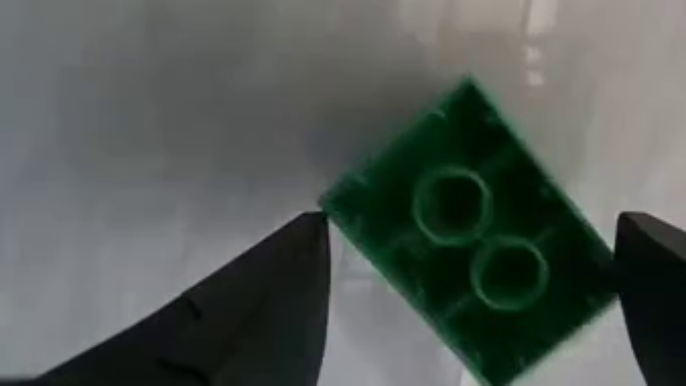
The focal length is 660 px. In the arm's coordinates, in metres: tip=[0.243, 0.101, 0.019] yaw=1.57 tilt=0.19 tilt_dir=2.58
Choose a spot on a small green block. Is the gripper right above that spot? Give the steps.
Small green block: at (469, 238)
Where the gripper would land: (465, 247)
Gap right in the image: about 0.000 m
Gap up in the image: about 0.003 m
Image right, in the arm's axes = (cos(yaw), sin(yaw)) = (cos(1.57), sin(1.57)) = (0.001, 1.000)
Image up, in the arm's axes = (-sin(yaw), cos(yaw)) = (-1.000, 0.001)
Move = gap right * image right + gap up * image up = 0.000 * (0.001, 1.000) + 0.003 * (-1.000, 0.001) = (-0.003, 0.000) m
New position = tip + move = (0.243, 0.101) + (-0.003, 0.000) = (0.240, 0.101) m
Distance to move = sqrt((-0.003)^2 + 0.000^2) = 0.003 m
Lined up (within 0.02 m)? 0.003 < 0.02, so yes
